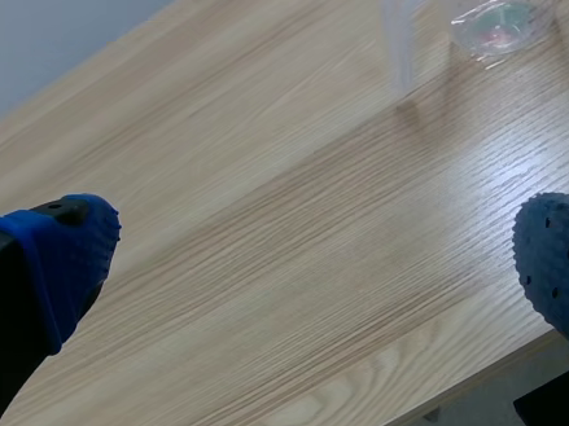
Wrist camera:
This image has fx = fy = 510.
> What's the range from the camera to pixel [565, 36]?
0.357 metres or so.
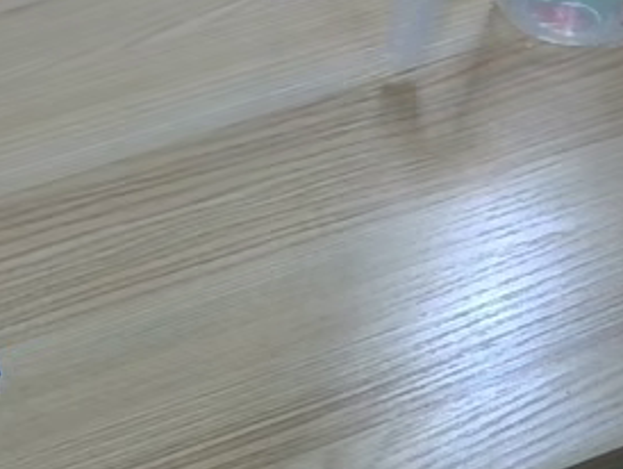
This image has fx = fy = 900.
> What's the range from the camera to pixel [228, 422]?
0.303 metres or so.
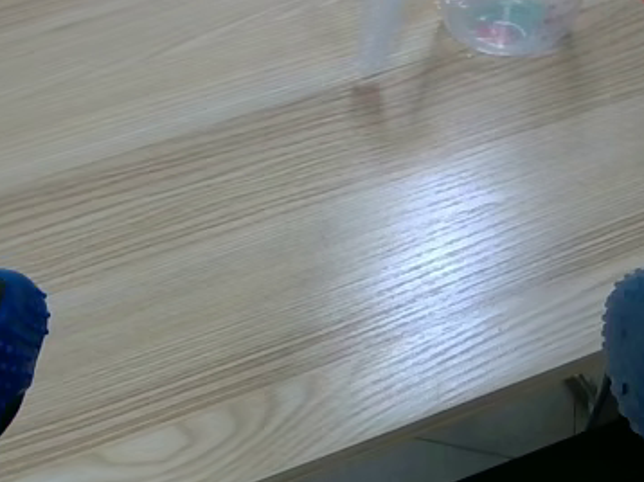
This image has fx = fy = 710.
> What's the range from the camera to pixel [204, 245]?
0.342 metres or so.
